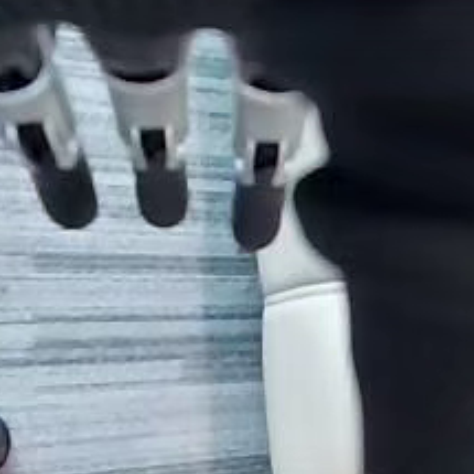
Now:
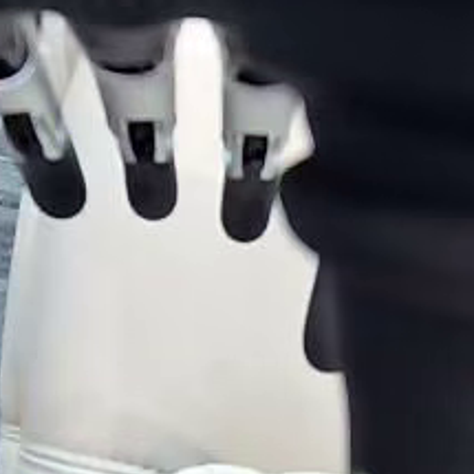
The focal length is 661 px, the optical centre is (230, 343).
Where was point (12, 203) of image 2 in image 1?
[229, 317]
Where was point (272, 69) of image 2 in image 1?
on the gripper
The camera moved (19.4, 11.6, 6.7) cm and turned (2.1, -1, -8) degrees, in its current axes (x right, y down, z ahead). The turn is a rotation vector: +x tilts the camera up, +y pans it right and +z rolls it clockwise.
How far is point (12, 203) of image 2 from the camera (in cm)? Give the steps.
In image 1: (229, 317)
Lens distortion: small
With the camera's turn undone = (229, 317) rotated by (-2.1, 1, 8) degrees = (242, 342)
Shift in x = 242 - 12 = 230 px
Pixels from centre = 242 - 230 = 12 px
Depth = (focal length * move right - pixels from centre * move ahead) / shift = (661 * 19.4 - 12 * 6.7) / 230 = (12823.4 - 80.4) / 230 = 12743 / 230 = 55.4 cm
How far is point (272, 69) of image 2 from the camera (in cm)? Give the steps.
In image 1: it moves with the camera, so can't triangulate
Estimated depth ≈ 6.3 cm
